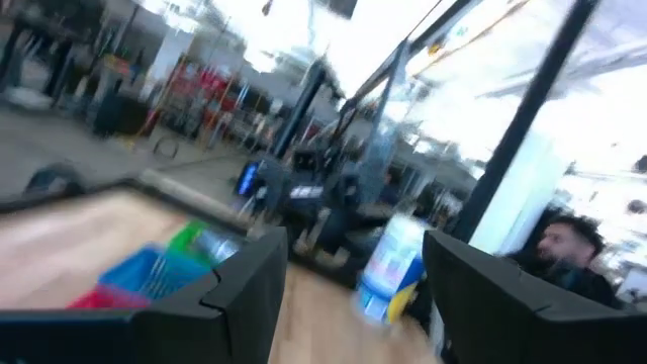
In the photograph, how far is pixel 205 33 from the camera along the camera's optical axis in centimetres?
423.9

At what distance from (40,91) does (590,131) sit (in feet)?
18.87

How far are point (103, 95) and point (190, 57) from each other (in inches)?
45.16

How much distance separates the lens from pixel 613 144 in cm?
321.7

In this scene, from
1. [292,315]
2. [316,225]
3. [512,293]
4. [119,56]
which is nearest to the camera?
[512,293]

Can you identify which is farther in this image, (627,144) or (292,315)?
(627,144)

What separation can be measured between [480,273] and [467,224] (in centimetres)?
73.3

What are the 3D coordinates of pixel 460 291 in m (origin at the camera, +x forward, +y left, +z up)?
(0.083, -0.034, -0.027)

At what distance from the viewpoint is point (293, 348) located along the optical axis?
456 mm

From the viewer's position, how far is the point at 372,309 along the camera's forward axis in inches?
25.72

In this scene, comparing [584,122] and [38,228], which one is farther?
[584,122]

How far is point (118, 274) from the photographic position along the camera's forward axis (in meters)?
0.35

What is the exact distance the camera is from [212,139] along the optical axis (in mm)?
4477

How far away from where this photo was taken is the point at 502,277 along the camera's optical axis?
0.07m

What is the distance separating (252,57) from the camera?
4365 millimetres

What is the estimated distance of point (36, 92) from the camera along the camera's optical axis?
3451mm

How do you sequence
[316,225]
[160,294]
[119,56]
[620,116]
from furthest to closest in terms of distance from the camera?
[119,56] > [620,116] > [316,225] > [160,294]

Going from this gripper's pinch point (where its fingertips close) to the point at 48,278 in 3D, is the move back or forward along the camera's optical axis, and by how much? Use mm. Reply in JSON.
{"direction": "forward", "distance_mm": 255}

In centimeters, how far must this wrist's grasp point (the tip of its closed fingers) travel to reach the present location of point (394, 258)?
57.0

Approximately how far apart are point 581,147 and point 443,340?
3.58 m

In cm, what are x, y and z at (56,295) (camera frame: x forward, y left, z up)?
(34.7, 29.0, -11.9)

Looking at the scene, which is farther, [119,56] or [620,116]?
[119,56]

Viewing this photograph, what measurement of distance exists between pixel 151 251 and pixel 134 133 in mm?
4273

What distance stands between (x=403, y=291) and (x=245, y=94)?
4.25m

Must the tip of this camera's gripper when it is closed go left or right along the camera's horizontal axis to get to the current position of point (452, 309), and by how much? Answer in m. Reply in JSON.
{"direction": "right", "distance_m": 0.024}

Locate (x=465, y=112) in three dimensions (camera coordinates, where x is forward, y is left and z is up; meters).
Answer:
(3.720, -1.589, 0.827)

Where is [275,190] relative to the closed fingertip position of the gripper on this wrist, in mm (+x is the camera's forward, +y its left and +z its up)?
(492, 103, 9)
